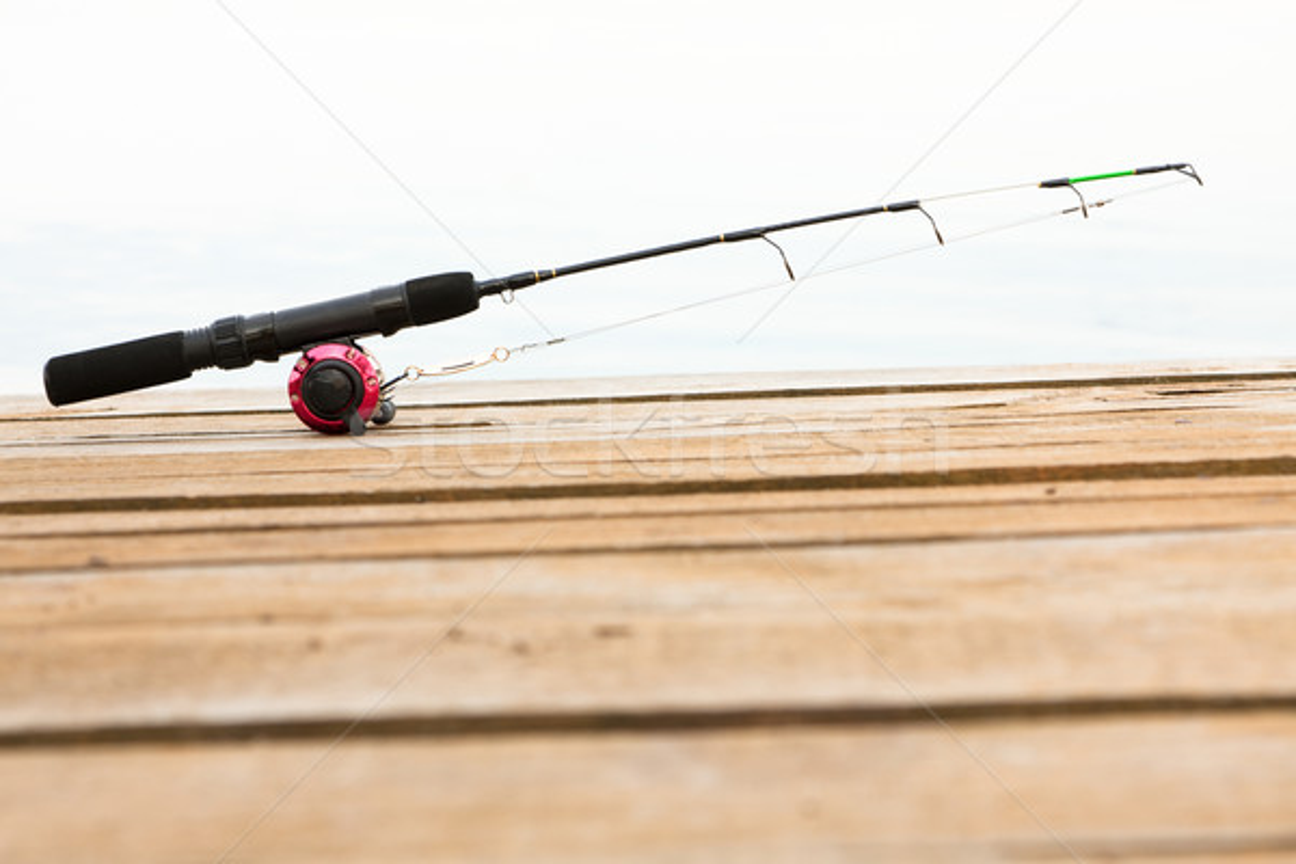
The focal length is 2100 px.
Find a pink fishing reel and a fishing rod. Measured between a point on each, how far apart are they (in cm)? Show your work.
Pink fishing reel: at (338, 389), depth ~ 122.7 cm
Fishing rod: at (389, 309), depth ~ 126.9 cm
Gap across the image ~ 5.5 cm
Depth gap = 126.9 - 122.7 = 4.2 cm
Straight-line distance = sqrt(gap across the image**2 + depth gap**2) = sqrt(5.5**2 + 4.2**2) = 6.9 cm
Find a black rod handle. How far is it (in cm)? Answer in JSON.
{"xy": [258, 338], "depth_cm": 128.6}
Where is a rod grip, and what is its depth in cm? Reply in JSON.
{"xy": [117, 368], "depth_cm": 129.2}
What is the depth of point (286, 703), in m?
0.748
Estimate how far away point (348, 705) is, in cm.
74.5
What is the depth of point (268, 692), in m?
0.754
